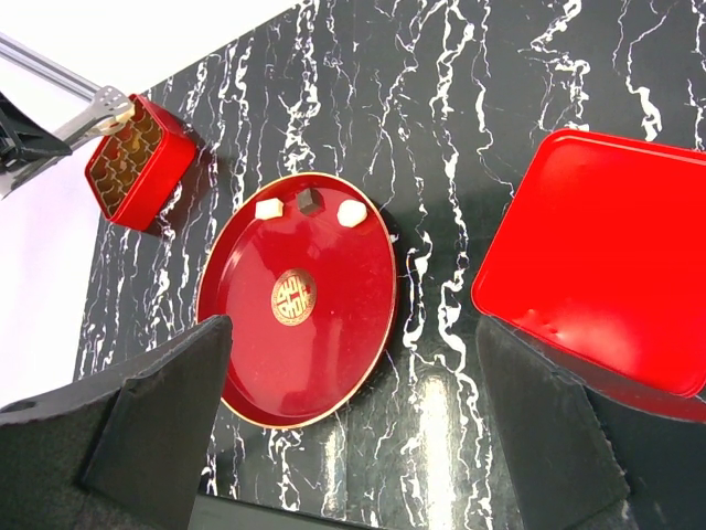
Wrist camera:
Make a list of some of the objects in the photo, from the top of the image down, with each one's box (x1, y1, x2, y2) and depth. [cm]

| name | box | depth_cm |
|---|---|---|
| red box | [85, 95, 196, 231] | 74.5 |
| red rectangular tray | [472, 130, 706, 396] | 36.2 |
| round red tray | [197, 173, 397, 428] | 51.3 |
| dark brown block | [297, 188, 323, 215] | 52.8 |
| white block | [255, 198, 284, 220] | 56.2 |
| white block | [338, 200, 367, 227] | 48.5 |

